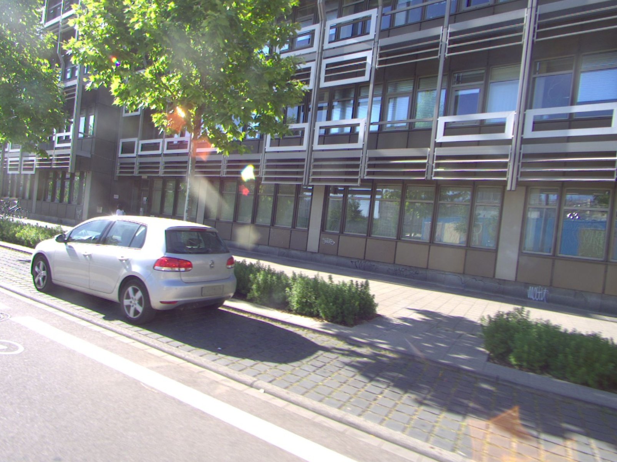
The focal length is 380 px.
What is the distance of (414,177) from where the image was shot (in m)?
14.5

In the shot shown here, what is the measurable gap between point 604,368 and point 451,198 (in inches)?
391

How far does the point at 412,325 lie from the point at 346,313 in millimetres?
1459

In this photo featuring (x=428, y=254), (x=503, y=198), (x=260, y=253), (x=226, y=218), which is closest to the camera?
(x=503, y=198)

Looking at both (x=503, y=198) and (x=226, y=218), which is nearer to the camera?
(x=503, y=198)

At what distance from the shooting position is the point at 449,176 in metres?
13.9

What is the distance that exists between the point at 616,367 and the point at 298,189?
13678 mm

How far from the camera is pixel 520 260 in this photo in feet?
41.2

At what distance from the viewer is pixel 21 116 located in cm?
1325

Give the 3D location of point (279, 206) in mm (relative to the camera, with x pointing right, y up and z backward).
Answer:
(-1392, 1129, -18361)

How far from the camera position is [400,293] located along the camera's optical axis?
10.8 meters

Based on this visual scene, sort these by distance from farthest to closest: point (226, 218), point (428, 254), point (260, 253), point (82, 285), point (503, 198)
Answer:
point (226, 218) → point (260, 253) → point (428, 254) → point (503, 198) → point (82, 285)

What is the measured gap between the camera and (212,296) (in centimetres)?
568

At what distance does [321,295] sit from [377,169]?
8.57m

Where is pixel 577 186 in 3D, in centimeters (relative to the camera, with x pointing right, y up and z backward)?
(809, 128, -1191)

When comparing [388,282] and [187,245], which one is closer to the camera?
[187,245]

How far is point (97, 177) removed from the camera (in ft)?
75.3

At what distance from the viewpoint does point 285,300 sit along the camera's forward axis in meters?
7.19

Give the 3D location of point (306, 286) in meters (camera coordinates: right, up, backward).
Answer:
(-0.04, -0.97, -6.92)

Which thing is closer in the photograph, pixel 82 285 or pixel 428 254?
pixel 82 285

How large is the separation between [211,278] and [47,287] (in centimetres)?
312

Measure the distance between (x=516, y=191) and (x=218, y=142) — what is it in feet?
31.1

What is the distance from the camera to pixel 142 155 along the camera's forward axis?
22346mm
